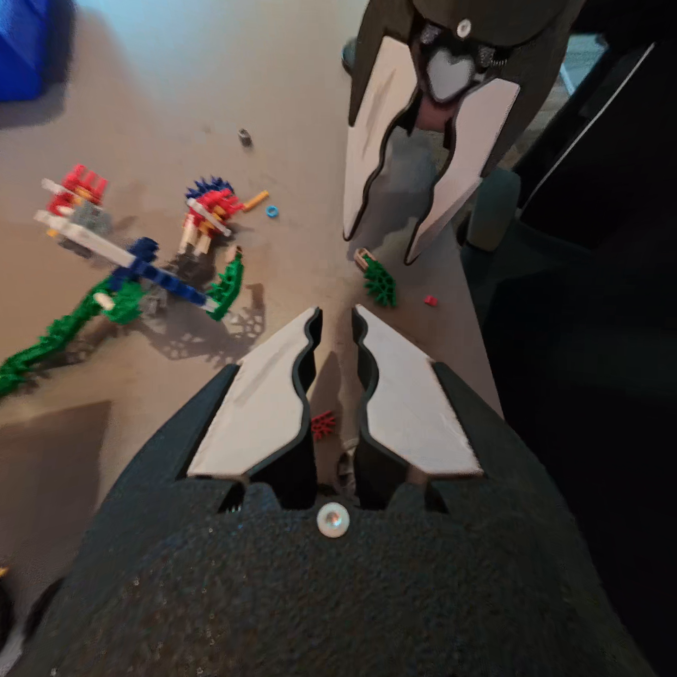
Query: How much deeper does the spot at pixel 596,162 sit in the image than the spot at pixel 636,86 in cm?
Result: The gap is 8.1 centimetres.
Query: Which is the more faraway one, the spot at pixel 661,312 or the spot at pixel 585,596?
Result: the spot at pixel 661,312
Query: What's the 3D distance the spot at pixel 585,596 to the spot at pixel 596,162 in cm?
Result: Estimated: 81.4 centimetres.
